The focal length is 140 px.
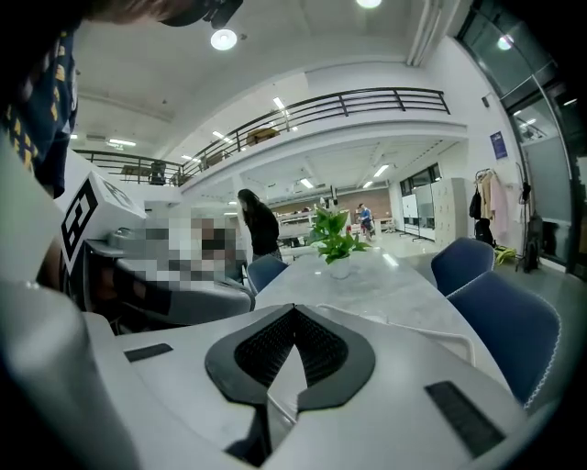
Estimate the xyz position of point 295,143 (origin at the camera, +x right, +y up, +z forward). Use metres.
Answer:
(0.015, 1.819, 2.419)

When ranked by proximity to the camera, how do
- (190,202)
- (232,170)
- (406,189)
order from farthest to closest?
(406,189) > (190,202) > (232,170)

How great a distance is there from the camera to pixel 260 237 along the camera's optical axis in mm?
1665

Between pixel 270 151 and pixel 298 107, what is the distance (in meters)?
1.33

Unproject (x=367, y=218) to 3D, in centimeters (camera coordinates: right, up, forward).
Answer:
(288.9, 69.4, 514.1)

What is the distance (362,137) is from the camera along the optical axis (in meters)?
2.08

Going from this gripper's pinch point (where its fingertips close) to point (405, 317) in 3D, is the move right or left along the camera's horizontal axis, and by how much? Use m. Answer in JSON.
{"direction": "right", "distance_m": 0.295}

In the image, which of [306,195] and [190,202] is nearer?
[306,195]

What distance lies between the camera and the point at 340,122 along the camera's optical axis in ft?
6.75

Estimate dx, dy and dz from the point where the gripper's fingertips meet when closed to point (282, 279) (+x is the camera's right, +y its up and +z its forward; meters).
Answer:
(-0.057, -0.177, 0.609)

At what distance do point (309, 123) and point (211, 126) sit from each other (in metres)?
3.80

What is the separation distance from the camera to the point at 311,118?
8.124 feet

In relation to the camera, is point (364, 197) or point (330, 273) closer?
point (330, 273)

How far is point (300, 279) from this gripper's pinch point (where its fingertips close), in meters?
0.59

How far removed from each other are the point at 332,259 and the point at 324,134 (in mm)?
2657

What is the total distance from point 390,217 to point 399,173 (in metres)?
1.87

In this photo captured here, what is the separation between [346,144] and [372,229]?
3.97 metres

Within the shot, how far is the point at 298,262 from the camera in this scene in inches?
38.75

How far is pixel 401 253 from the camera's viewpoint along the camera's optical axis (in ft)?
10.28

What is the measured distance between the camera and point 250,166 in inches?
109.51

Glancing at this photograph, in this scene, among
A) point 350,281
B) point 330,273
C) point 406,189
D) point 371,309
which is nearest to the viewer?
point 371,309

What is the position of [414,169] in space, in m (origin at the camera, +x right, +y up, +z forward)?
(4.357, 2.452, 3.837)

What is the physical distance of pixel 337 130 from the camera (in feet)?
7.10

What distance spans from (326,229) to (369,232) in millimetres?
5471

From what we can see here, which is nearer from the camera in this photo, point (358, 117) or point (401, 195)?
point (358, 117)

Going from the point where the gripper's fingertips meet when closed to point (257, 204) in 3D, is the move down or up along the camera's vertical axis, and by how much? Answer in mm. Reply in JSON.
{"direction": "up", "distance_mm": 430}

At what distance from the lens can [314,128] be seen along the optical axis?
2.20 m
